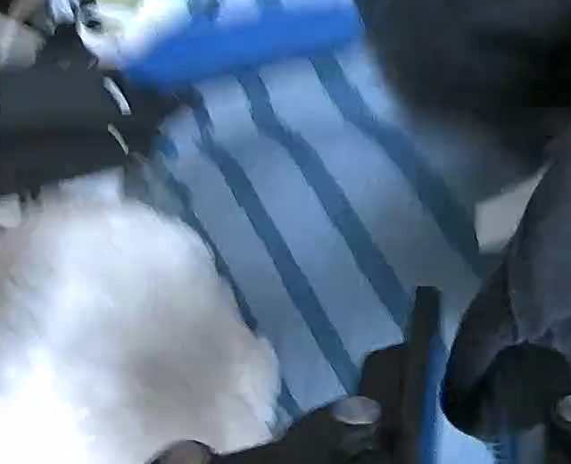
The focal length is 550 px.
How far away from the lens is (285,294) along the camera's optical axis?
0.249 meters

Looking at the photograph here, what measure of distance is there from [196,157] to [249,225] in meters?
0.061

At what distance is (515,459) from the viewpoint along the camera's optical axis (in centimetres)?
7.0

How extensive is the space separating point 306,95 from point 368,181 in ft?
0.193

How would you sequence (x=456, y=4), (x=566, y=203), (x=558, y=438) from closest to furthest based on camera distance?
1. (x=558, y=438)
2. (x=566, y=203)
3. (x=456, y=4)

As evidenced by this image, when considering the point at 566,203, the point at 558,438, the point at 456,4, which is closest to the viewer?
the point at 558,438

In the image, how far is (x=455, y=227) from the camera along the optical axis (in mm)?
199

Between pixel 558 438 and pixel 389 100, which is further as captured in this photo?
pixel 389 100

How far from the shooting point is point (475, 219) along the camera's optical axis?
194 millimetres

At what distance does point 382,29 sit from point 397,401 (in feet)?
0.577

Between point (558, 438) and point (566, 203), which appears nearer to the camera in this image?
point (558, 438)

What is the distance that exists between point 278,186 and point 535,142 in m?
0.122

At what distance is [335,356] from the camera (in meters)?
0.230

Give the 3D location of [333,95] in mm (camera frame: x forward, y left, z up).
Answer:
(247, -21, 62)

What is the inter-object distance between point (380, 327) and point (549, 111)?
0.351 ft

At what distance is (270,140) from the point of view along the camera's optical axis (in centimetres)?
26.8

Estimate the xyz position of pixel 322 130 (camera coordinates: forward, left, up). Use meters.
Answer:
(0.248, -0.016, 0.046)

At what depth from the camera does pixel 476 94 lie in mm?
189

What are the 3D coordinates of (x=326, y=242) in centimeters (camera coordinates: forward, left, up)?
(23.7, -1.8, -0.4)

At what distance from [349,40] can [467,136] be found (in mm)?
80

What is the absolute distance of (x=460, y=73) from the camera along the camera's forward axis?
0.189 meters

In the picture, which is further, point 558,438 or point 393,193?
point 393,193

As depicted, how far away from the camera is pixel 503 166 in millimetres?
189
